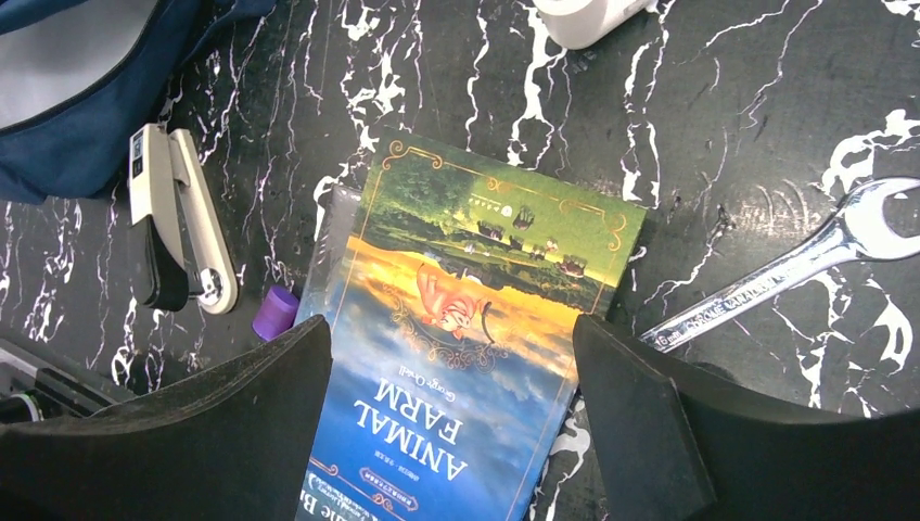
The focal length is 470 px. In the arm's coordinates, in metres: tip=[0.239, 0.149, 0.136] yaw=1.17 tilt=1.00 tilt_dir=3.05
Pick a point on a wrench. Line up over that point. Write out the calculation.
Wrench: at (854, 238)
Going straight down, the gripper lands at: (523, 310)
Gap right in the picture ≈ 0.141 m
Gap up in the picture ≈ 0.031 m
Picture right, in the arm's axes = (cos(yaw), sin(yaw)) = (cos(1.17), sin(1.17)) = (0.390, 0.921)
Picture up, in the arm's axes = (-sin(yaw), cos(yaw)) = (-0.921, 0.390)
Move = gap right × picture right + gap up × picture up = 0.141 × (0.390, 0.921) + 0.031 × (-0.921, 0.390) = (0.026, 0.142) m
Target = tip + move = (0.239, 0.149) + (0.026, 0.142) = (0.265, 0.291) m
Distance to move = √(0.026² + 0.142²) = 0.144 m
Already lined up (within 0.02 m)? 0.144 ≥ 0.02, so no
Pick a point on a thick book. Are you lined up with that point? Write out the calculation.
Thick book: at (487, 246)
Going straight down, the gripper lands at: (523, 310)
Gap right in the picture ≈ -0.018 m
Gap up in the picture ≈ 0.033 m
Picture right, in the arm's axes = (cos(yaw), sin(yaw)) = (cos(1.17), sin(1.17)) = (0.390, 0.921)
Picture up, in the arm's axes = (-sin(yaw), cos(yaw)) = (-0.921, 0.390)
Move = gap right × picture right + gap up × picture up = -0.018 × (0.390, 0.921) + 0.033 × (-0.921, 0.390) = (-0.037, -0.004) m
Target = tip + move = (0.239, 0.149) + (-0.037, -0.004) = (0.202, 0.145) m
Distance to move = √((-0.037)² + (-0.004)²) = 0.037 m
Lined up (within 0.02 m)? 0.037 ≥ 0.02, so no
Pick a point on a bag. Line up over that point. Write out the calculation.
Bag: at (90, 51)
Going straight down, the gripper lands at: (523, 310)
Gap right in the picture ≈ -0.286 m
Gap up in the picture ≈ 0.175 m
Picture right, in the arm's axes = (cos(yaw), sin(yaw)) = (cos(1.17), sin(1.17)) = (0.390, 0.921)
Picture up, in the arm's axes = (-sin(yaw), cos(yaw)) = (-0.921, 0.390)
Move = gap right × picture right + gap up × picture up = -0.286 × (0.390, 0.921) + 0.175 × (-0.921, 0.390) = (-0.273, -0.195) m
Target = tip + move = (0.239, 0.149) + (-0.273, -0.195) = (-0.034, -0.046) m
Distance to move = √((-0.273)² + (-0.195)²) = 0.335 m
Already lined up (within 0.02 m)? 0.335 ≥ 0.02, so no
